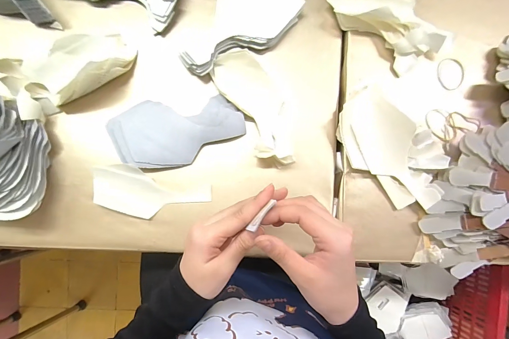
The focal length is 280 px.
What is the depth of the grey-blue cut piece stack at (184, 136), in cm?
42.2
